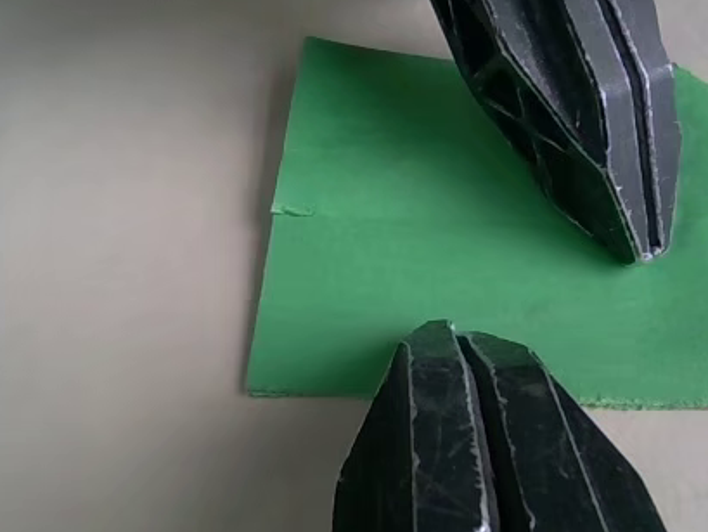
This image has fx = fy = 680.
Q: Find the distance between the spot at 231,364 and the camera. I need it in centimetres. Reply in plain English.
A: 11.2 centimetres from the camera.
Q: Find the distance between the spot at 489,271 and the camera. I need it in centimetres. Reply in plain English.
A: 11.6 centimetres from the camera.
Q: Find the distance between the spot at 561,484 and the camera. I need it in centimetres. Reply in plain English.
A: 6.2 centimetres from the camera.
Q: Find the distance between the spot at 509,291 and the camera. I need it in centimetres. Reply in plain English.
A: 11.3 centimetres from the camera.
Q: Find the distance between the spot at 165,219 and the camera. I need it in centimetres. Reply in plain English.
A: 12.9 centimetres from the camera.
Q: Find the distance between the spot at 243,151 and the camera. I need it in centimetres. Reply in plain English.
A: 13.6 centimetres from the camera.
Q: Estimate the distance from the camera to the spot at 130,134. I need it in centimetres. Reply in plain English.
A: It's about 14.1 centimetres away.
